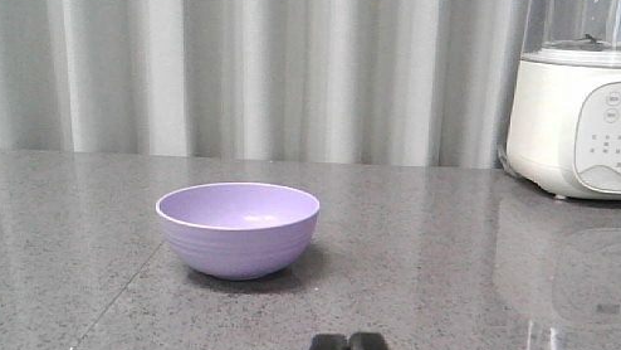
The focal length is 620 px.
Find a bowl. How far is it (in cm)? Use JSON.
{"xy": [238, 231], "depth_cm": 46.2}
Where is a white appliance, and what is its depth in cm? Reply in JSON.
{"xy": [606, 103], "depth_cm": 72.9}
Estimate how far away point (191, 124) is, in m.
0.951
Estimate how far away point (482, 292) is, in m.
0.516
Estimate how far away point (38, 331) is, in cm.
42.4
